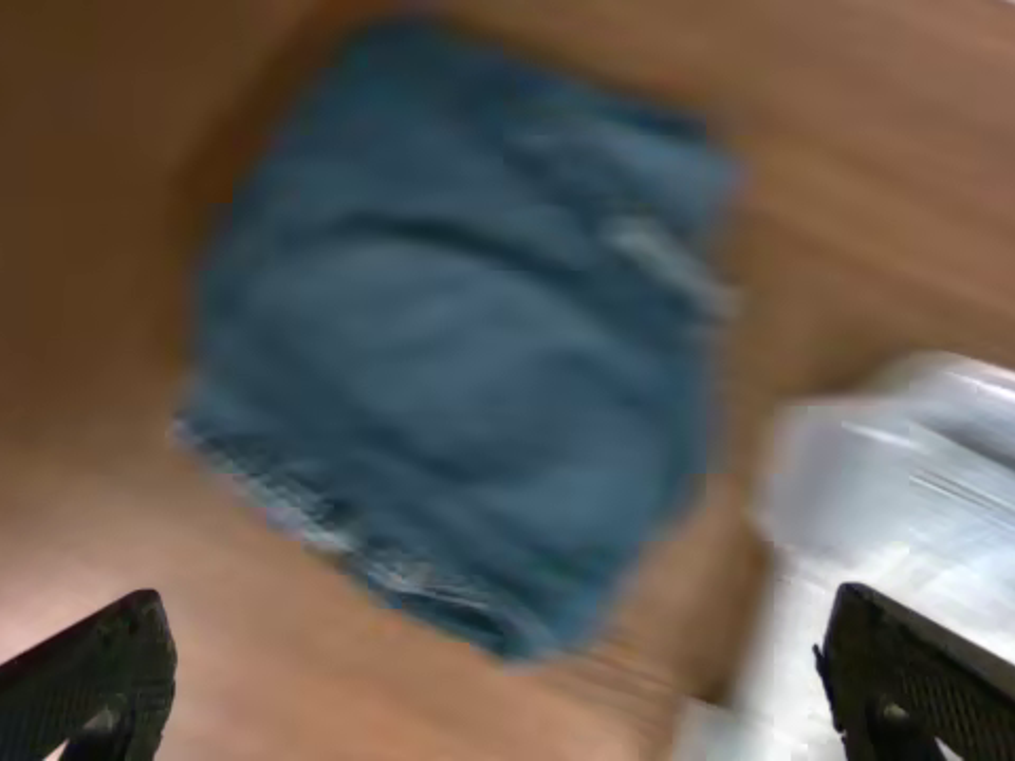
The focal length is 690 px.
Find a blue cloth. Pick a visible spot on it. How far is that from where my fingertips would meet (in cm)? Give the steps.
Where the fingertips would meet: at (500, 625), depth ≈ 9.5 cm
Blue cloth: at (449, 400), depth ≈ 29.6 cm
Forward = object depth − fingertip depth = 29.6 − 9.5 = 20.1 cm
Right of the fingertips ≈ -2.4 cm
Down from the fingertips ≈ -2.6 cm
Straight-line distance = √(forward² + right² + down²) = √(20.1² + (-2.4)² + (-2.6)²) = 20.4 cm
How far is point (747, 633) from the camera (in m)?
0.359
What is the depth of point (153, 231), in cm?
36.3
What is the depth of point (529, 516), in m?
0.293
